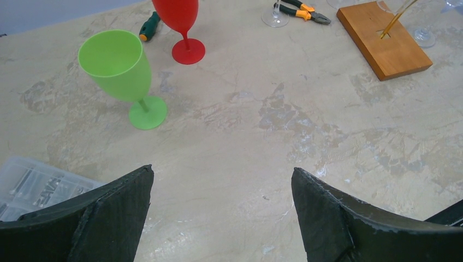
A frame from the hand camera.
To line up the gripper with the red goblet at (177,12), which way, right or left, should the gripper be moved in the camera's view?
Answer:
left
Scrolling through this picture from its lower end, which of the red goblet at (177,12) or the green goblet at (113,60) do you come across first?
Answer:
the green goblet
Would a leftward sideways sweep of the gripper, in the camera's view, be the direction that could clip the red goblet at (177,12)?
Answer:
yes
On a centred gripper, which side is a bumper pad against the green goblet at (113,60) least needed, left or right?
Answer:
right
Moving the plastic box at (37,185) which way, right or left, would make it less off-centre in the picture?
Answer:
right
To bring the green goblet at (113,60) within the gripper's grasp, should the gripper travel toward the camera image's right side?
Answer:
no
